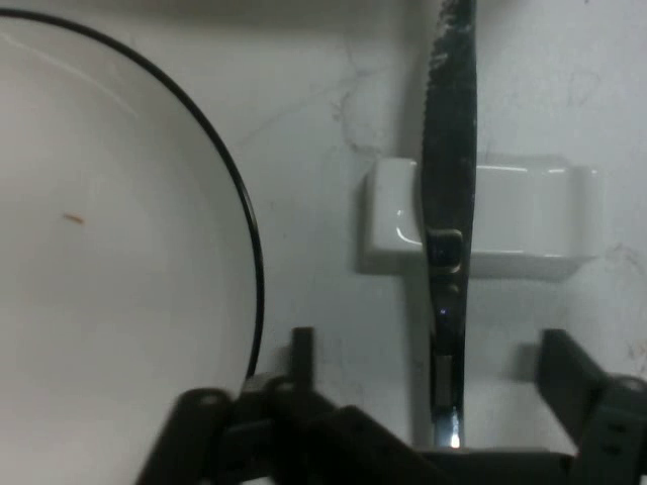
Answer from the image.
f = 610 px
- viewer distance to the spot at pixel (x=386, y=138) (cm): 21.1
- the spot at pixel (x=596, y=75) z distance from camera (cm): 21.3
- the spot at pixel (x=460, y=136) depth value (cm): 18.9
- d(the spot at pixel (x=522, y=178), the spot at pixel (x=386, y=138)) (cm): 4.7
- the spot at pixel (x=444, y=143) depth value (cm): 19.0
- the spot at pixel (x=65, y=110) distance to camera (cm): 21.1
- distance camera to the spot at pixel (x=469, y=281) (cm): 20.5
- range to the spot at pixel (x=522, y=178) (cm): 19.2
